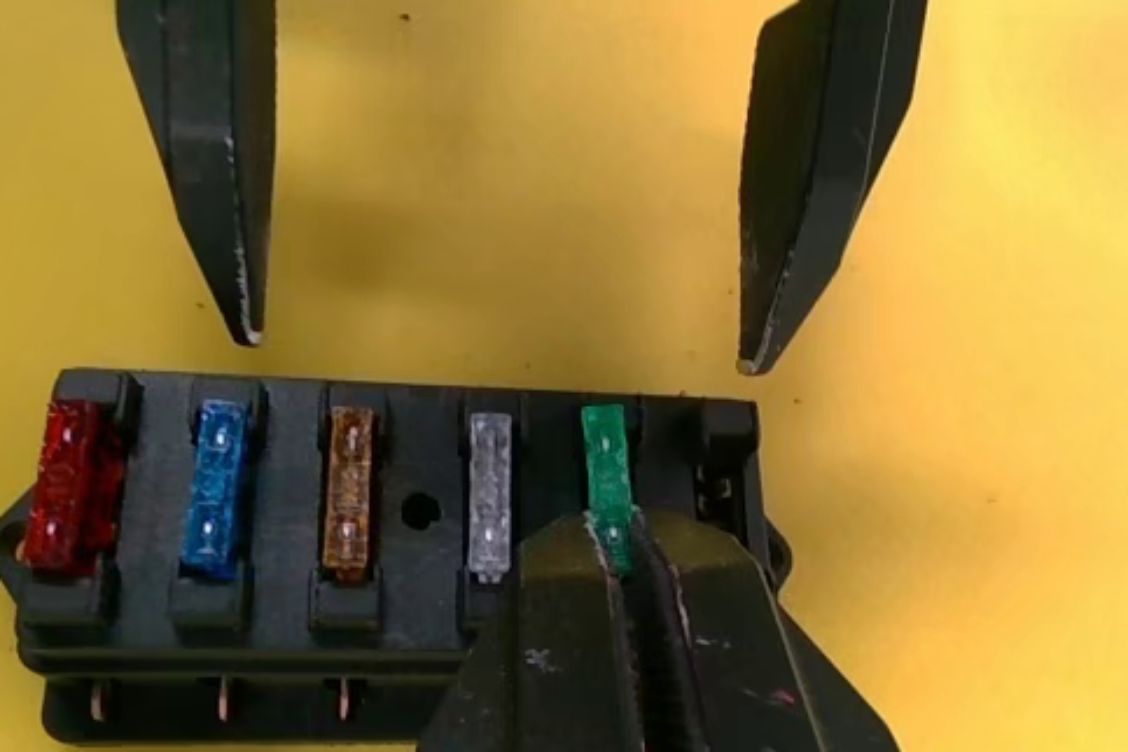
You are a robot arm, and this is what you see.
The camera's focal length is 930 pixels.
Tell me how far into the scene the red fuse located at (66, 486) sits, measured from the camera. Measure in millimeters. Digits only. 100
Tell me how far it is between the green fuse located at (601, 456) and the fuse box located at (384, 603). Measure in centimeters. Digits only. 3.1
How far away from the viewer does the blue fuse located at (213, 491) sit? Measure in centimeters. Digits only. 10.3
